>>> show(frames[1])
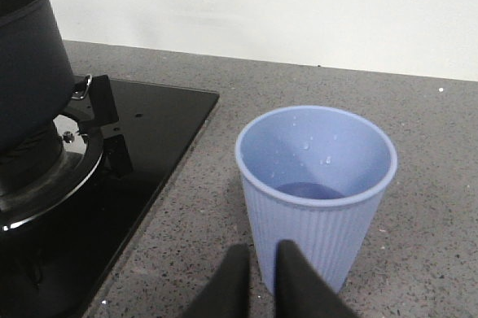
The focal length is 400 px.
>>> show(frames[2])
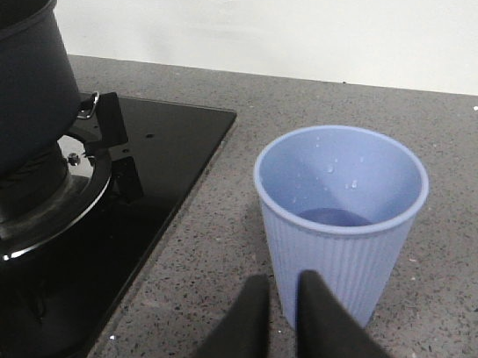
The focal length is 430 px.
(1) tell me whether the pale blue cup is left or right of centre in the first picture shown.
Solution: Right.
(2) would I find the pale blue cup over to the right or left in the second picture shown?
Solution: Right.
